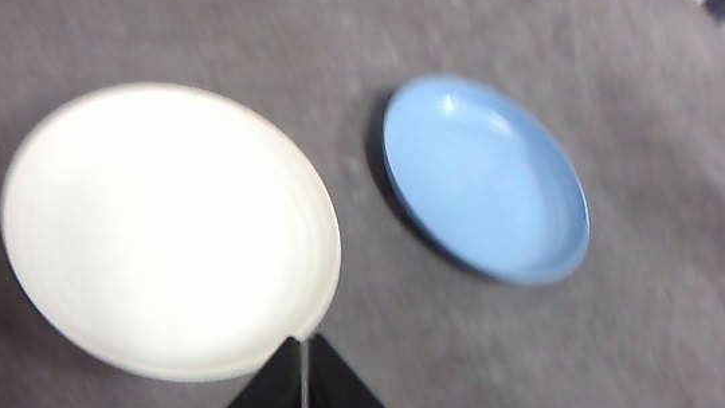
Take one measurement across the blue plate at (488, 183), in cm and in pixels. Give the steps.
Physical size: about 20.2 cm
Endpoints: (396, 91), (574, 269)
Size in the image = sqrt((574 - 396)^2 + (269 - 91)^2) = 252 px
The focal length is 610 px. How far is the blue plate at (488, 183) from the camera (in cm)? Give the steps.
Distance = focal length * physical size / size in the image = 610 * 20.2 / 252 = 48.9 cm
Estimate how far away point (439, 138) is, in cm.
53.6
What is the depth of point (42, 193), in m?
0.354
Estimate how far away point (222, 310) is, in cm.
37.3
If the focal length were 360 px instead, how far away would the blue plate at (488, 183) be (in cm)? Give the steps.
Distance = focal length * physical size / size in the image = 360 * 20.2 / 252 = 28.9 cm
